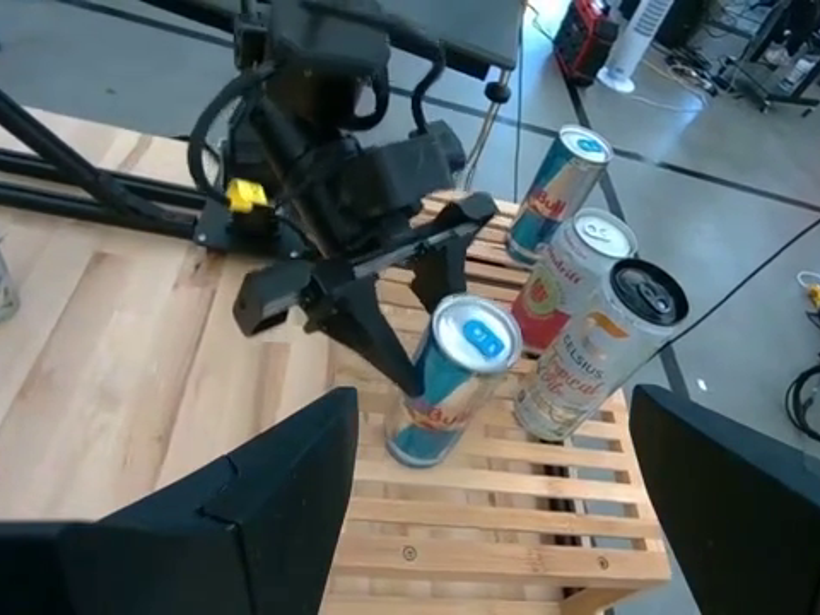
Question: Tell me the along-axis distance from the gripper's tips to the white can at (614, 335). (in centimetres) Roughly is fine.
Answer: 22 cm

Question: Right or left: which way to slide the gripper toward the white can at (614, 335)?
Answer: right

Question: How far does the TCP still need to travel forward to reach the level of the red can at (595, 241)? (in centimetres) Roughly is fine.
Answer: 32 cm

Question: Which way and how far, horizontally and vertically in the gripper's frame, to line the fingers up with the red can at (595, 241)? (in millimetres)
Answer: right: 103 mm; down: 45 mm

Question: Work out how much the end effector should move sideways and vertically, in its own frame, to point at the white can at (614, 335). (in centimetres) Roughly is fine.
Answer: right: 9 cm; down: 8 cm

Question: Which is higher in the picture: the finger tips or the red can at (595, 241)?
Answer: the red can at (595, 241)

